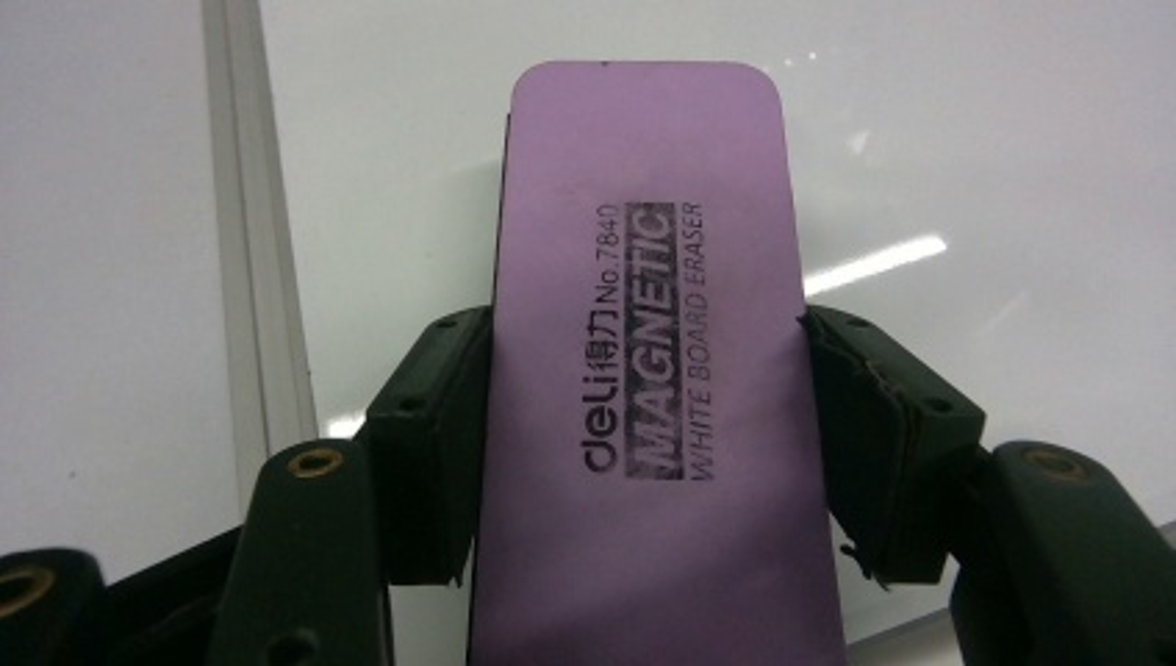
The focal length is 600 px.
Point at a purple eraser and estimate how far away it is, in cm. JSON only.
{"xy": [655, 559], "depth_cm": 7.6}
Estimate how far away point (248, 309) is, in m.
0.152
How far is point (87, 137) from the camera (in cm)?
18.2
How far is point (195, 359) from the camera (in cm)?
14.8
